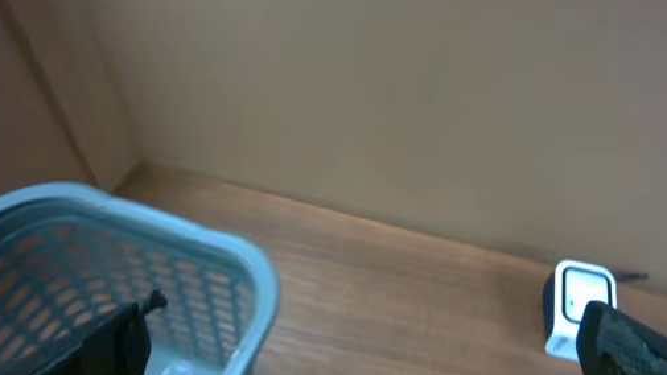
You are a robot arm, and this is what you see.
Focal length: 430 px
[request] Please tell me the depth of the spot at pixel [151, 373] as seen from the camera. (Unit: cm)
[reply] approx. 57.4 centimetres
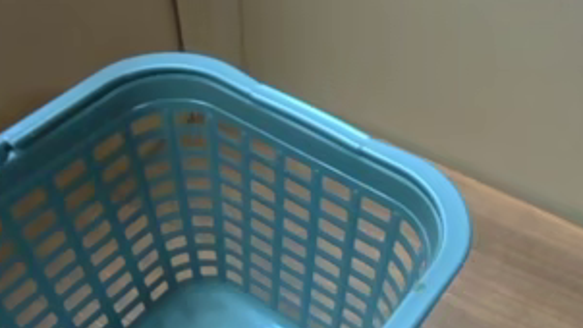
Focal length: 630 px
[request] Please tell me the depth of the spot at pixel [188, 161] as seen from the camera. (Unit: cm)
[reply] approx. 56.8 centimetres
